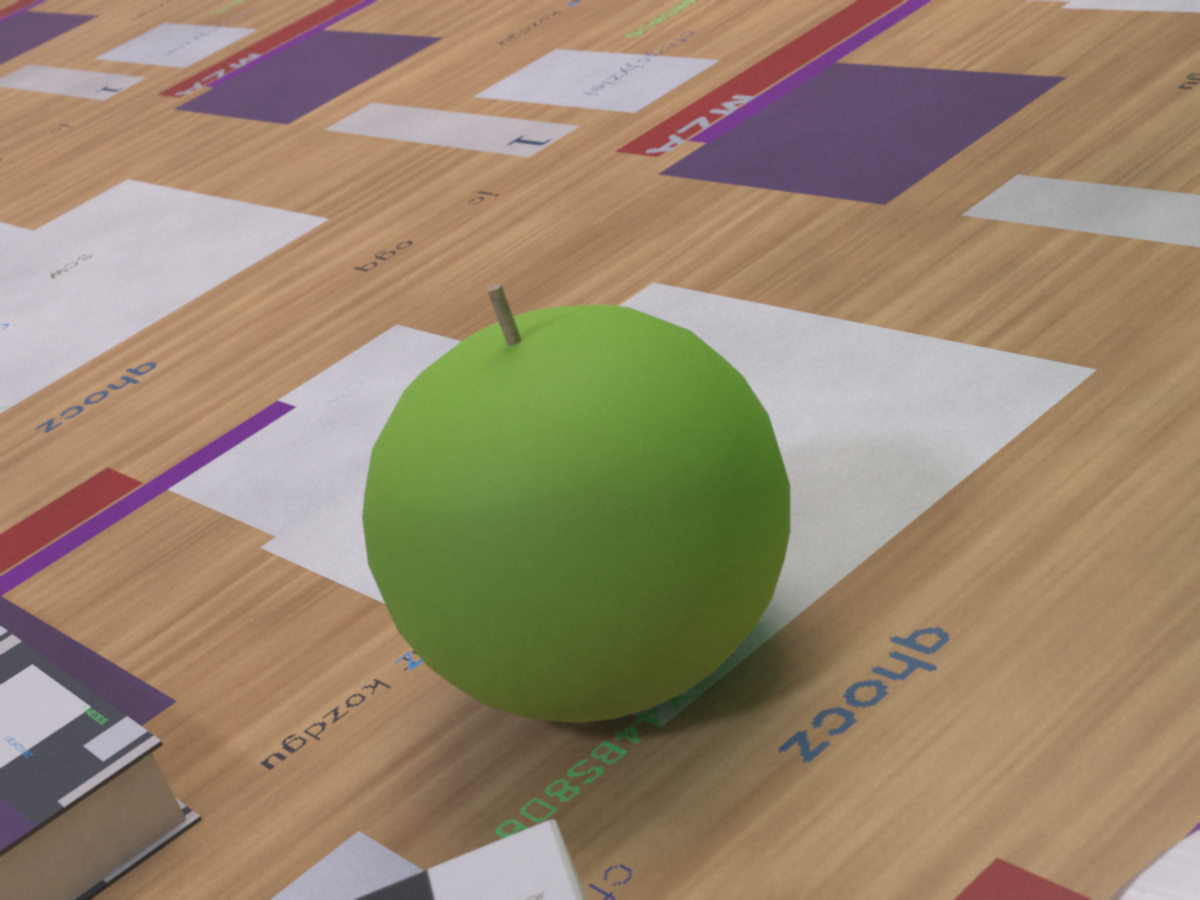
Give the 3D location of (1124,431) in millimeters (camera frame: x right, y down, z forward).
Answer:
(97, -3, 376)

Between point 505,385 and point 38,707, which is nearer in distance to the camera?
point 505,385

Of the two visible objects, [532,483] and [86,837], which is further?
[86,837]

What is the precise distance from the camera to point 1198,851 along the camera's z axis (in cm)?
23.0

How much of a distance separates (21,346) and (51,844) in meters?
0.28

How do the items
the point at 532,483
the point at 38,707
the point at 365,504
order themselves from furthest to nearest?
the point at 38,707, the point at 365,504, the point at 532,483

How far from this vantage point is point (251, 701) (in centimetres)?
38.9

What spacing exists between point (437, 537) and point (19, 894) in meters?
0.10

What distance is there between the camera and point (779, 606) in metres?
0.36

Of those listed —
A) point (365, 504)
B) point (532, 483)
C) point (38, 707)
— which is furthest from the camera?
point (38, 707)

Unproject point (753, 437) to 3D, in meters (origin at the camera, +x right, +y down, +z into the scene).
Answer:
(0.025, -0.002, 0.327)

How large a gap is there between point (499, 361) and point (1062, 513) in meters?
0.11

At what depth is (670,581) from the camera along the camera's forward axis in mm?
313

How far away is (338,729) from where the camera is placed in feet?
1.22

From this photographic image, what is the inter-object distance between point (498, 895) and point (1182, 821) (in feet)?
0.32

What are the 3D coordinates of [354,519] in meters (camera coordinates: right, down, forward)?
(-0.053, 0.015, 0.440)

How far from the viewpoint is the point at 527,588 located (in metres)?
0.31

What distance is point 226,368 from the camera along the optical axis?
53.6cm

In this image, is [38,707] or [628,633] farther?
[38,707]

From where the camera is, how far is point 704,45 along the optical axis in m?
0.65

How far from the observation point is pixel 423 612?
32.3cm

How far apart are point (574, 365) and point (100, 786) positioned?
0.362 feet

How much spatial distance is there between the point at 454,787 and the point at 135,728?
0.06 metres
